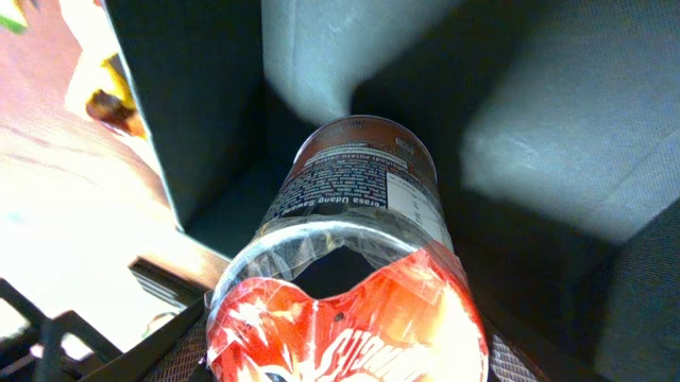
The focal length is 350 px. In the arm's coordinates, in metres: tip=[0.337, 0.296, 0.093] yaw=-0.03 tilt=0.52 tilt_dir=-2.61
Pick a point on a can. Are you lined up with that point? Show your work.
Can: pixel (393, 329)
Spot straight below the gripper: (432, 139)
Offset right in the picture ≈ 0.017 m (as if seen from straight overhead; perspective puts the point's pixel left of the landing spot)
Offset up in the picture ≈ 0.019 m (as if seen from straight overhead; perspective puts the point's pixel below the landing spot)
Picture right, in the arm's axes = (cos(yaw), sin(yaw)) = (cos(-0.03), sin(-0.03)) = (1.000, -0.030)
Picture up, in the arm's axes = (-sin(yaw), cos(yaw)) = (0.030, 1.000)
Move = offset right × picture right + offset up × picture up = 0.017 × (1.000, -0.030) + 0.019 × (0.030, 1.000) = (0.018, 0.018) m
Target = tip + move = (0.337, 0.296) + (0.018, 0.018) = (0.355, 0.314) m
Length of the move = √(0.018² + 0.018²) = 0.025 m
Lined up (within 0.02 m)? 0.025 ≥ 0.02, so no
